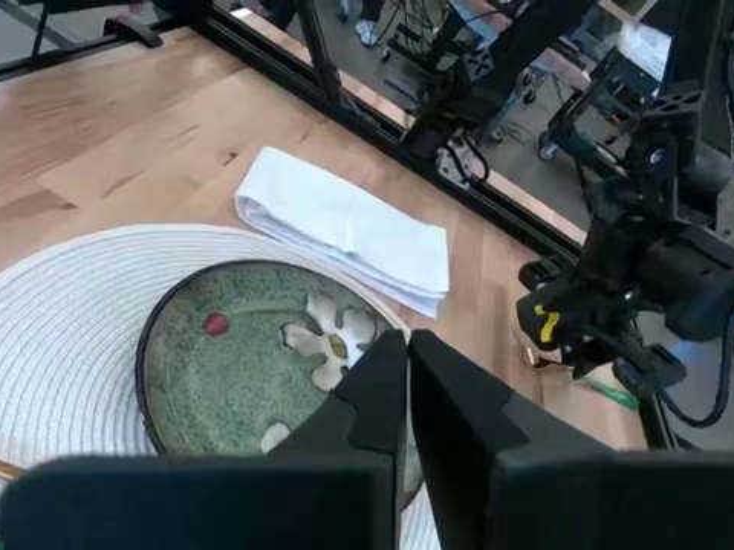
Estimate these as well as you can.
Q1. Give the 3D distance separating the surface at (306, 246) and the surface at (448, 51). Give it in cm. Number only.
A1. 339.9

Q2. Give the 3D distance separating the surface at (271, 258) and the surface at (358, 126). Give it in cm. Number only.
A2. 33.1

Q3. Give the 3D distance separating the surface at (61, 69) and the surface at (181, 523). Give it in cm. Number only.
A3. 56.6

